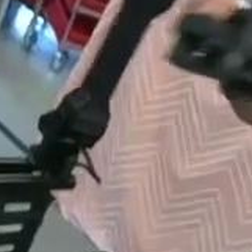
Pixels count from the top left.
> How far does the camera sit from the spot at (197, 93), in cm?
146.8 centimeters
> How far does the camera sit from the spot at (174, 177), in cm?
147.1 centimeters
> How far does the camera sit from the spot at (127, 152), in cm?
159.4 centimeters
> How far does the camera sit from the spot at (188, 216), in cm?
141.8 centimeters
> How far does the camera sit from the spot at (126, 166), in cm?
159.1 centimeters
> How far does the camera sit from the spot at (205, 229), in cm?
137.5 centimeters
